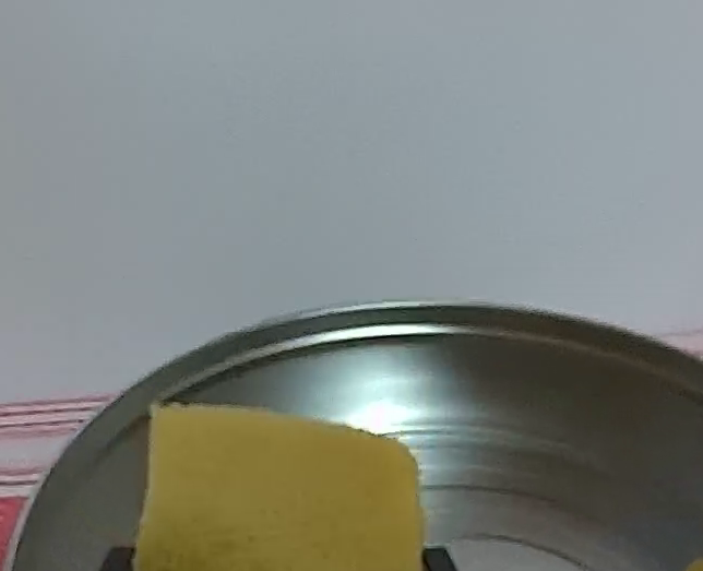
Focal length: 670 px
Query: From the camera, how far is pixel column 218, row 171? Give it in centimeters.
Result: That's 30.6 centimeters.
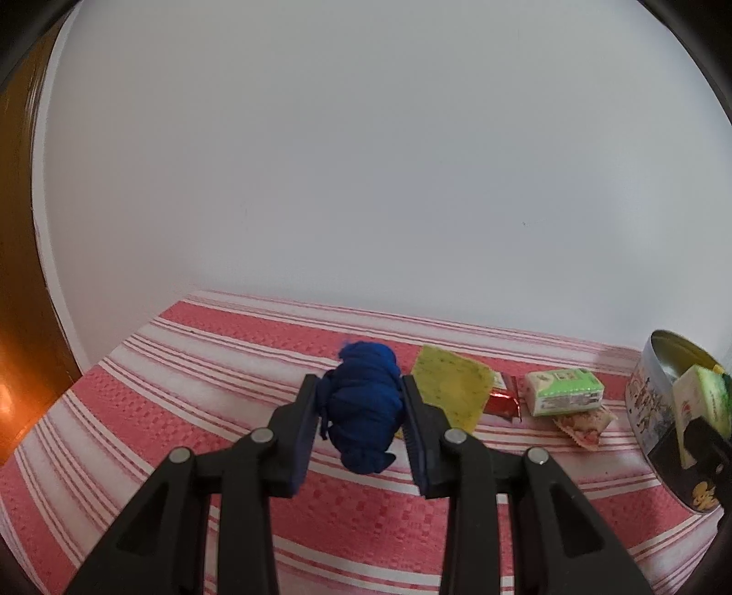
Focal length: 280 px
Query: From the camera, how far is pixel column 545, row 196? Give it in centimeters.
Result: That's 26.6 centimeters.
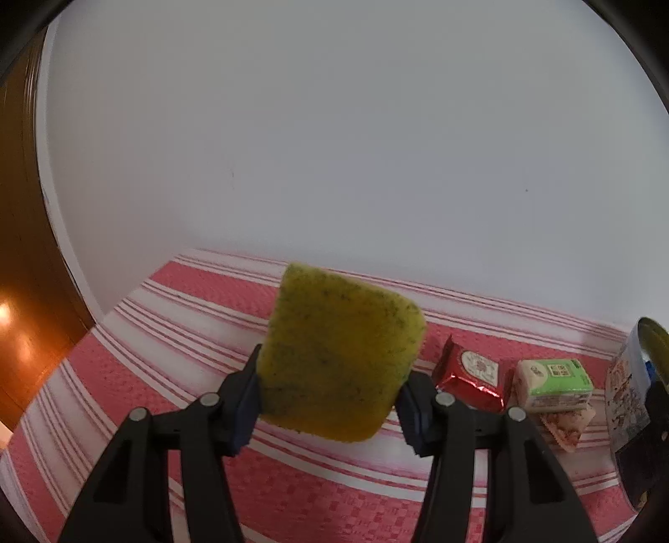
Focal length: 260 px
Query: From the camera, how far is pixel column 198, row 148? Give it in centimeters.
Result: That's 30.2 centimeters.
